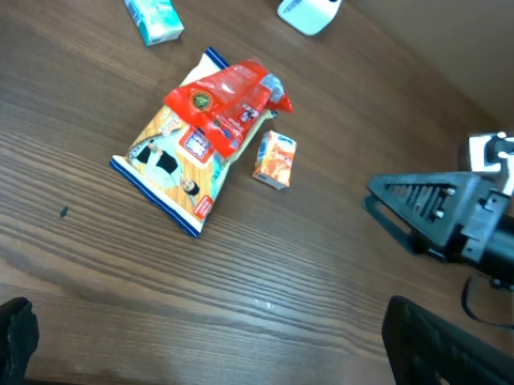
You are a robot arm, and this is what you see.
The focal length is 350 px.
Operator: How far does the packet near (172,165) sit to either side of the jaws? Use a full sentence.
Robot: Centering the tool tip on the packet near (172,165) calls for a sideways translation of 4.5 centimetres left.
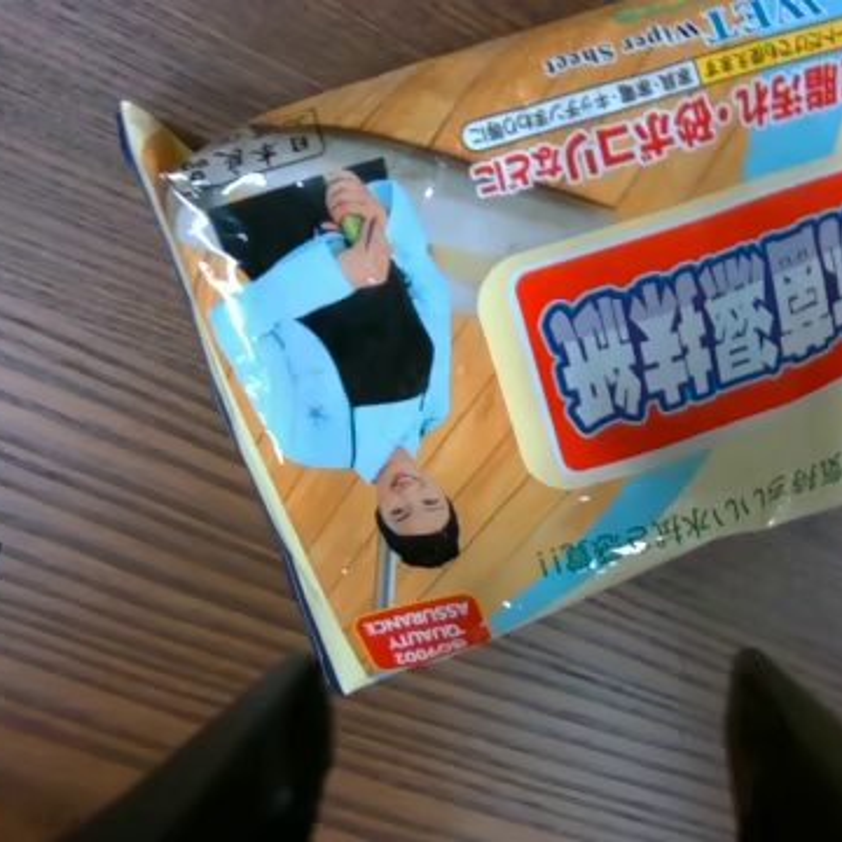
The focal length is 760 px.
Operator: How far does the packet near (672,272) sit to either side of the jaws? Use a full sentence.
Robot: Centering the tool tip on the packet near (672,272) calls for a sideways translation of 2.8 centimetres right.
